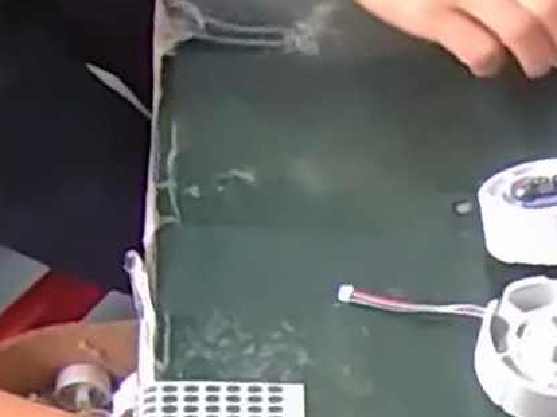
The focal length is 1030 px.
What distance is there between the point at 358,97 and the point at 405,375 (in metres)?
0.204

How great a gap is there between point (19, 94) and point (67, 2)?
0.092m

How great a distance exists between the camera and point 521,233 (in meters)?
0.412

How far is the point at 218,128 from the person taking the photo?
0.552 metres

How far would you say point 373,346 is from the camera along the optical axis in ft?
1.322

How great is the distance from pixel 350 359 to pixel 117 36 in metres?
0.596

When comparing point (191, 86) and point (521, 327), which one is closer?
point (521, 327)

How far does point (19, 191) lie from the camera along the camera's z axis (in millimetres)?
908

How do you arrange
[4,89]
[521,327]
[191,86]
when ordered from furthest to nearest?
1. [4,89]
2. [191,86]
3. [521,327]

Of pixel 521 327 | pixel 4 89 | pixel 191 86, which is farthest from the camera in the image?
pixel 4 89

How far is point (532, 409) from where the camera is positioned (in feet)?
1.234

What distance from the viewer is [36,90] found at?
920 mm

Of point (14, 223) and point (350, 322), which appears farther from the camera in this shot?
point (14, 223)

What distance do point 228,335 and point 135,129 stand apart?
56.6 cm

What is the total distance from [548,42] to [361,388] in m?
0.192

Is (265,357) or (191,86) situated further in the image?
(191,86)

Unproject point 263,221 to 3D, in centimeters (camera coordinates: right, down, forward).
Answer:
(-0.6, 0.6, 44.6)

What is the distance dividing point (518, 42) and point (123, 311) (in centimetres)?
68.1

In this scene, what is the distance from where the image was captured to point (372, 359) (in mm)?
400

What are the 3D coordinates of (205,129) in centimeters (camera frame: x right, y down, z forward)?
(-3.8, -4.1, 55.3)

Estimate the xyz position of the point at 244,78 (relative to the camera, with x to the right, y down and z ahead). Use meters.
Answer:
(-0.017, -0.067, 0.549)

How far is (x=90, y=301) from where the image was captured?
1069 millimetres

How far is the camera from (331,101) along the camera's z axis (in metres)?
0.558
